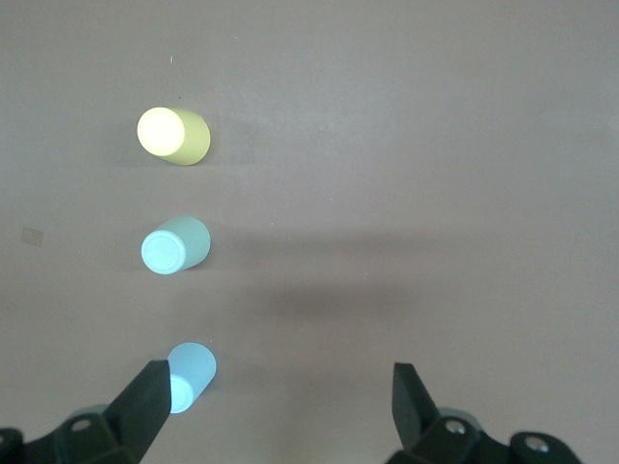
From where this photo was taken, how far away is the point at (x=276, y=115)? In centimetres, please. Around 52.2 centimetres
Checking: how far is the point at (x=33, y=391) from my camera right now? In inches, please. Around 23.3 inches
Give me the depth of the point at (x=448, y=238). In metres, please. Around 0.546 metres
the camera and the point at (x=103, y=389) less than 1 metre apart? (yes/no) Yes
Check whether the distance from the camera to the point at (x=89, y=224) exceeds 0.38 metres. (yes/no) Yes
